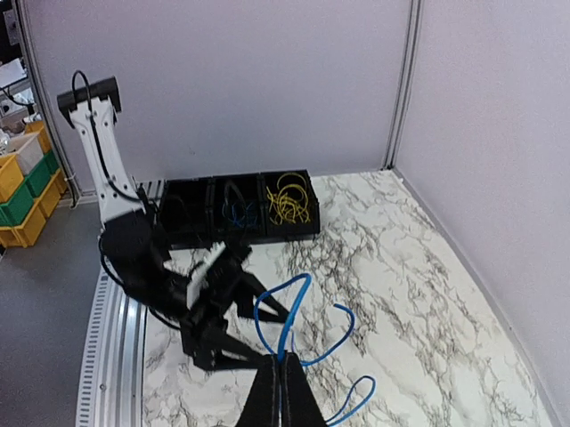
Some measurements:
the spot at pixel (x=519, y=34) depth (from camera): 390 millimeters
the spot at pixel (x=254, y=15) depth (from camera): 651 millimeters
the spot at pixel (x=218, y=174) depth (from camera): 919 millimeters
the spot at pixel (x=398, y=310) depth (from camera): 548 millimeters
